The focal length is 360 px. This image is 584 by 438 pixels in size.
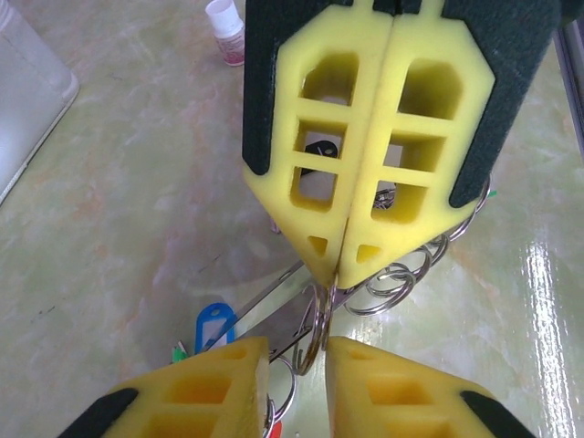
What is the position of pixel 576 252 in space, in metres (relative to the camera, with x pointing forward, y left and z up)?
(0.189, -0.151, -0.018)

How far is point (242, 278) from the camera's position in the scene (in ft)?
0.737

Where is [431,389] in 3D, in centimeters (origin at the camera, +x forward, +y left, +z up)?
(6.4, -2.5, -3.1)

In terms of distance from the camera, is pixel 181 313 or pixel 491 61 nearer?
pixel 491 61

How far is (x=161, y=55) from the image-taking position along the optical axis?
378 mm

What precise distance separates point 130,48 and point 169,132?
0.164 meters

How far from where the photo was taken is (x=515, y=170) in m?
0.220

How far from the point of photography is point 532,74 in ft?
0.199

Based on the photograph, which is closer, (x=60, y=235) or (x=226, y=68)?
(x=60, y=235)

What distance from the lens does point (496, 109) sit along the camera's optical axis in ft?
0.210

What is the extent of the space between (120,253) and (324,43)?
0.238 metres

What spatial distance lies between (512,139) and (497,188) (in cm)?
4.1

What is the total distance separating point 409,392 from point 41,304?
0.268 meters

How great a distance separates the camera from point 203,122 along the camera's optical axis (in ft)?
1.009

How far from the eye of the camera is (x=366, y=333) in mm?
192

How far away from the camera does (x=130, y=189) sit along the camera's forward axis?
287 millimetres

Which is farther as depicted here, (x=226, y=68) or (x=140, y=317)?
(x=226, y=68)
